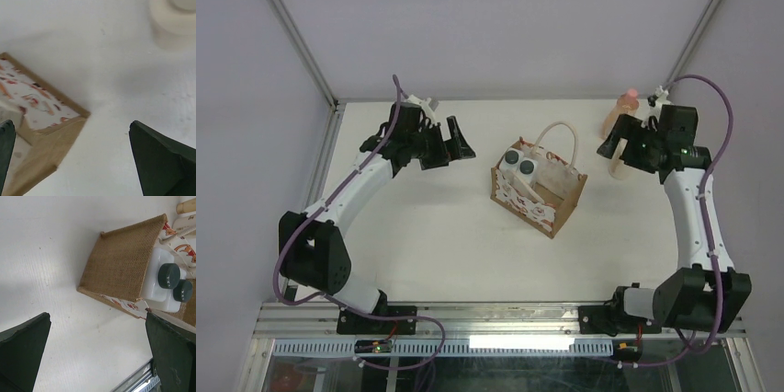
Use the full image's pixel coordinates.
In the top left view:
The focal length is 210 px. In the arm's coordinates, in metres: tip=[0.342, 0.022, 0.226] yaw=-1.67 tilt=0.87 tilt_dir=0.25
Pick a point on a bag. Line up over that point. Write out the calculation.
Bag: pixel (47, 135)
Where the gripper would land: (119, 100)
Offset right in the picture ≈ -0.060 m
Offset up in the picture ≈ -0.032 m
Picture right, in the arm's axes = (cos(yaw), sin(yaw)) = (cos(-1.67), sin(-1.67)) = (-0.099, -0.995)
Picture up, in the arm's axes = (-sin(yaw), cos(yaw)) = (0.995, -0.099)
Move = offset right × picture right + offset up × picture up = -0.060 × (-0.099, -0.995) + (-0.032) × (0.995, -0.099) = (-0.026, 0.063) m
Goal = tip + move = (0.342, 0.022) + (-0.026, 0.063) = (0.316, 0.085) m
Distance to move = √((-0.026)² + 0.063²) = 0.068 m
Lined up before moving (within 0.02 m)? 0.068 ≥ 0.02, so no
